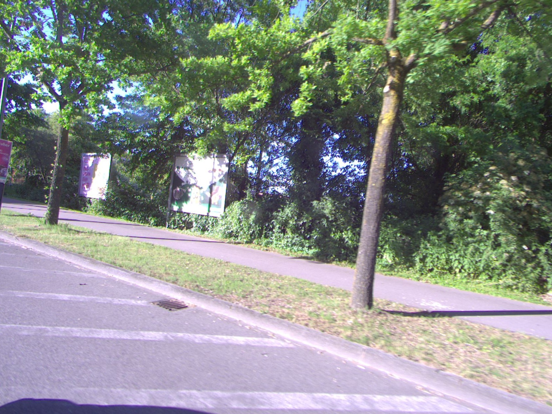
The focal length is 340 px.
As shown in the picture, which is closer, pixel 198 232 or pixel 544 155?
pixel 544 155

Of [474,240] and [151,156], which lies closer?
[474,240]

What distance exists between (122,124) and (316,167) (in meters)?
11.3

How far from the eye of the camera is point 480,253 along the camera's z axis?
8.98 metres

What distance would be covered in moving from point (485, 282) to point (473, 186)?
109 inches

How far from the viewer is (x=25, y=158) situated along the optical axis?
83.1ft

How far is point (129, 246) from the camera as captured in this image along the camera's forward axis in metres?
9.53

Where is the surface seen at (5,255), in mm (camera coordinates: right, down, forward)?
(-5412, 940, 7009)

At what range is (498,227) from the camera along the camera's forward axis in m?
8.46

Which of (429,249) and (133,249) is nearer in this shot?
(133,249)

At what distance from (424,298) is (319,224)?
18.1 ft

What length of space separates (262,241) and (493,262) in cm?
744

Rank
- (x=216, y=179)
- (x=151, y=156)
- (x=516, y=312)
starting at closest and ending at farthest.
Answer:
(x=516, y=312) < (x=216, y=179) < (x=151, y=156)

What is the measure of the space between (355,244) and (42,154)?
2556cm

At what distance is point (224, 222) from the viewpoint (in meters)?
14.1

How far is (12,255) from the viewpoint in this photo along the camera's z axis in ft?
23.4

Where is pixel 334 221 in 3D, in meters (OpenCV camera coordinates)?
(1.99, 0.48, 11.44)

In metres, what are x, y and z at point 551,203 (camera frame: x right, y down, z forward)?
(7.28, -0.08, 8.74)

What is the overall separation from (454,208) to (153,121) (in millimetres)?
17867

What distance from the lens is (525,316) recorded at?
6342 mm

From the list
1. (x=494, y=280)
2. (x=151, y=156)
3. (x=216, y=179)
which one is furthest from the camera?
(x=151, y=156)

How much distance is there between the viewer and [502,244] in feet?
30.1

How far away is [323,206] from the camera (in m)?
12.1
